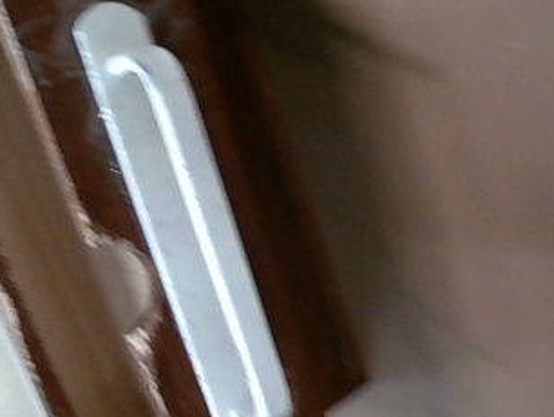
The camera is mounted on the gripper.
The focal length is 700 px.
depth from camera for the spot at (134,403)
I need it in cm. approximately 43.6 cm
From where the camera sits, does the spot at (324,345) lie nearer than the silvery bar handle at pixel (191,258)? no
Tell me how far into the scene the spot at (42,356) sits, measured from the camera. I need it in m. approximately 0.398 m
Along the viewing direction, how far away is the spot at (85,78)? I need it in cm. approximately 28.6 cm
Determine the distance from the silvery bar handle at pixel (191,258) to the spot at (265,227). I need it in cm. approximately 18.7 cm
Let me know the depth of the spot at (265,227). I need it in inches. approximately 19.0 in
